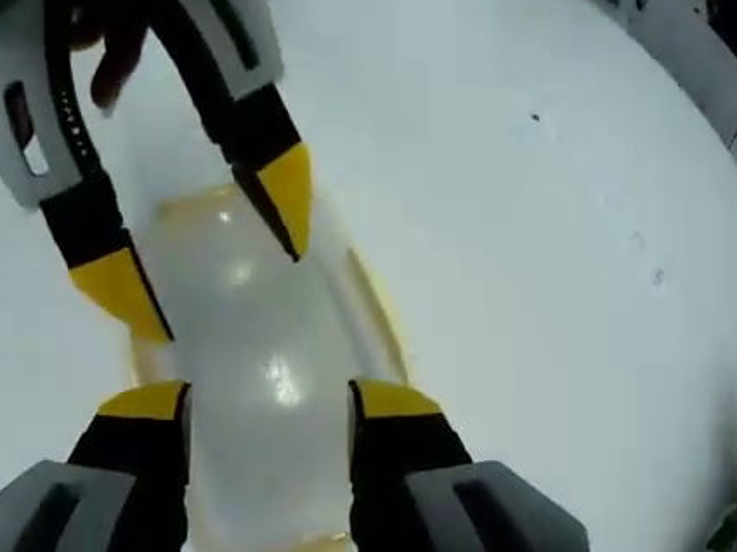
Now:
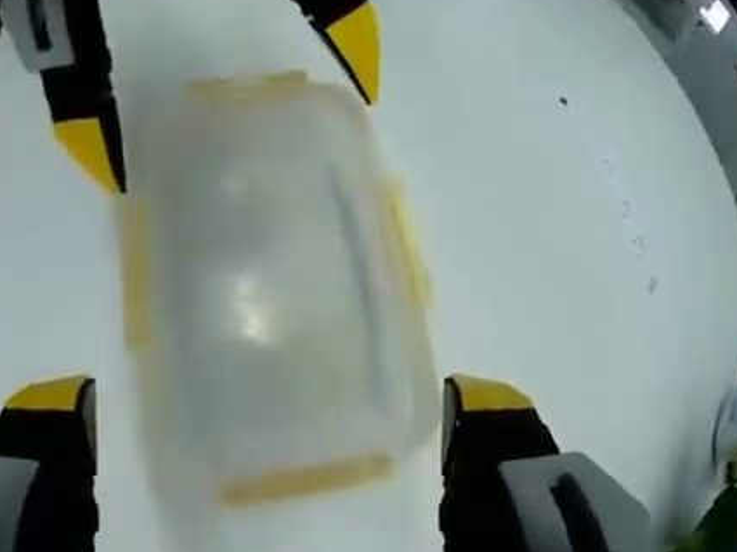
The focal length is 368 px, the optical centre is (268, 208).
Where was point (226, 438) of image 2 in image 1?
[253, 509]
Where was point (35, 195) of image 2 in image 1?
[41, 308]
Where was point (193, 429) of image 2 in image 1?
[221, 506]
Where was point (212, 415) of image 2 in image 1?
[236, 491]
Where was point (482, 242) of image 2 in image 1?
[473, 283]
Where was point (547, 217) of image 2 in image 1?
[536, 240]
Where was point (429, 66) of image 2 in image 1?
[394, 117]
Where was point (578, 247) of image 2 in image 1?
[573, 259]
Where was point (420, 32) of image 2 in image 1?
[381, 82]
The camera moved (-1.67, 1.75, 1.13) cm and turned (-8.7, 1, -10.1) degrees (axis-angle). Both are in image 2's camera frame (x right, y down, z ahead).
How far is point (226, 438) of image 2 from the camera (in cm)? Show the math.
Same point in image 1: (253, 509)
Lens distortion: too large to triangulate
Estimated depth: about 16.8 cm
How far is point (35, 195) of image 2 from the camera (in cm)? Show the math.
Same point in image 1: (41, 308)
Lens distortion: too large to triangulate
Estimated depth: about 22.4 cm
